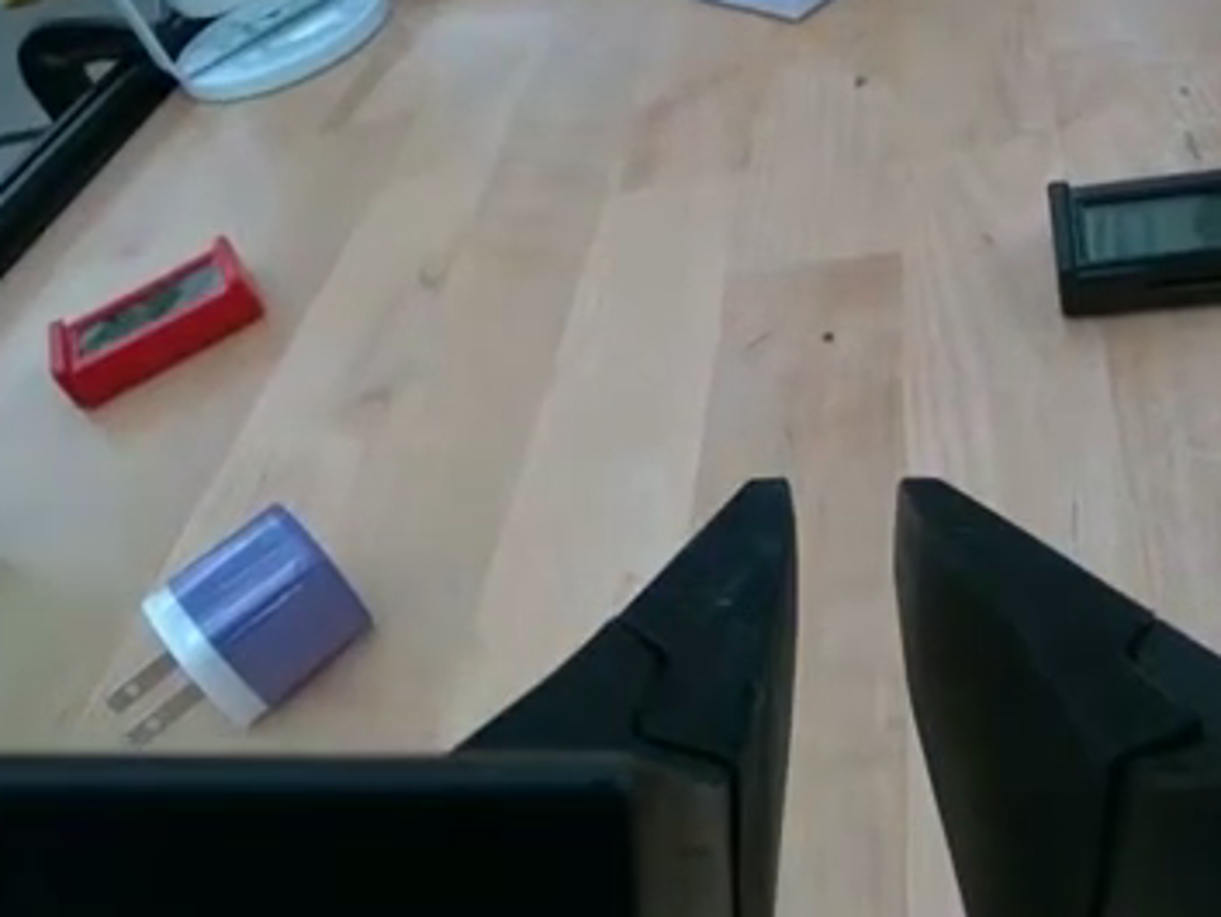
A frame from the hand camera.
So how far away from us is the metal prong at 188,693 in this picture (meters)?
The camera is 0.244 m from the metal prong at 188,693.
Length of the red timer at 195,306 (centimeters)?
close to 6.3 cm
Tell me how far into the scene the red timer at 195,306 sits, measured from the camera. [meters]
I'd estimate 0.347 m.
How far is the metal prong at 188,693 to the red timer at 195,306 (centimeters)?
roughly 14.3 cm
